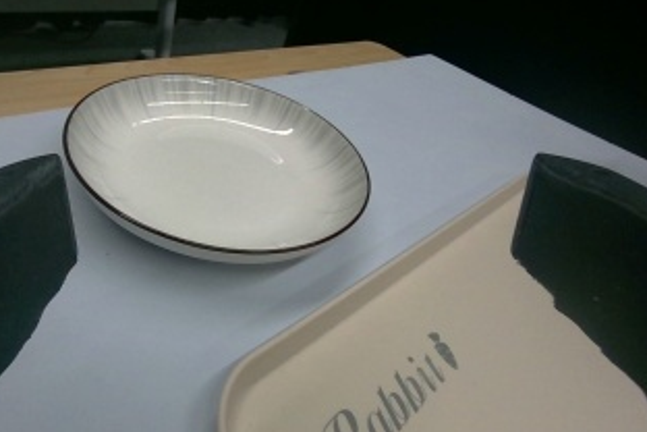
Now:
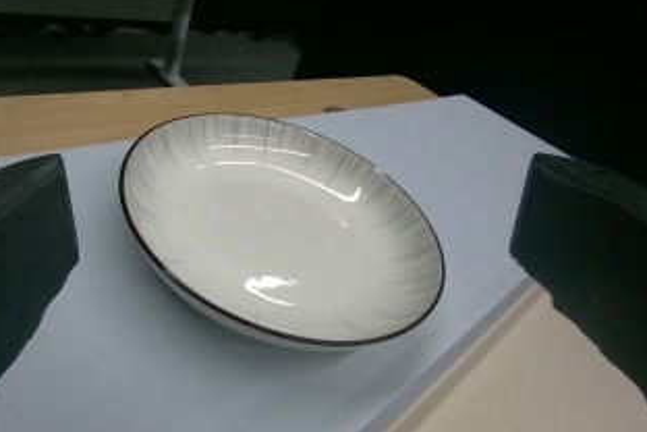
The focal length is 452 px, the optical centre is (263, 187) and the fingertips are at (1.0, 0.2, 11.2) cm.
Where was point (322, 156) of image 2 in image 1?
[268, 108]
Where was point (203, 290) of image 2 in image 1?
[145, 221]
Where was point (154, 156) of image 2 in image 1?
[103, 113]
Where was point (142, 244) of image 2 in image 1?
[85, 185]
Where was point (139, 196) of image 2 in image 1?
[87, 147]
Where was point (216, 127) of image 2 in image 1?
[165, 86]
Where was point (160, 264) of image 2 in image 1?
[104, 202]
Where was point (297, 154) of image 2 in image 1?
[244, 107]
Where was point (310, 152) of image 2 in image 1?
[254, 104]
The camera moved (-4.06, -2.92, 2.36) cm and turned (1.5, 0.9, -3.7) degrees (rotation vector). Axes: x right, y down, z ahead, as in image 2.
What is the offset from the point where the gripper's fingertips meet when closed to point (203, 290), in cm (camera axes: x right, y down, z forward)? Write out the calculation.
Match in image 1: (145, 221)
Lens distortion: small
With the camera's turn undone = (145, 221) rotated by (-1.5, -0.9, 3.7) degrees = (135, 225)
Parallax in x = 135 - 203 = -68 px
Pixels from centre = 135 - 263 = -128 px
Depth = (focal length × move right - pixels from centre × move ahead) / parallax = (452 × (-4.06) - (-128) × 2.36) / (-68) = (-1835.12 - (-302.08)) / (-68) = -1533.04 / (-68) = 22.5 cm
Right of the camera = (x - centre x) × depth / focal length = (203 - 263) × 22.5 / 452 = -3.0 cm
Down from the camera = (y - centre y) × depth / focal length = (290 - 187) × 22.5 / 452 = 5.1 cm
From the fingertips = (right, down, depth) - fingertips = (-3.0, 5.1, 22.5) - (1.0, 0.2, 11.2) = (-4.0, 4.9, 11.3) cm
Would closing now pinch that exact spot? no
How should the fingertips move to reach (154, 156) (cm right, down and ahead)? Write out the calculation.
Match in image 1: (103, 113)
Lens distortion: small
With the camera's turn undone = (103, 113) rotated by (-1.5, -0.9, 3.7) degrees = (100, 114)
Parallax in x = 100 - 154 = -54 px
Pixels from centre = 100 - 263 = -163 px
Depth = (focal length × move right - pixels from centre × move ahead) / parallax = (452 × (-4.06) - (-163) × 2.36) / (-54) = (-1835.12 - (-384.68)) / (-54) = -1450.44 / (-54) = 26.9 cm
Right of the camera = (x - centre x) × depth / focal length = (154 - 263) × 26.9 / 452 = -6.5 cm
Down from the camera = (y - centre y) × depth / focal length = (156 - 187) × 26.9 / 452 = -1.8 cm
From the fingertips = (right, down, depth) - fingertips = (-6.5, -1.8, 26.9) - (1.0, 0.2, 11.2) = (-7.5, -2.0, 15.7) cm
Would closing now pinch that exact spot? no
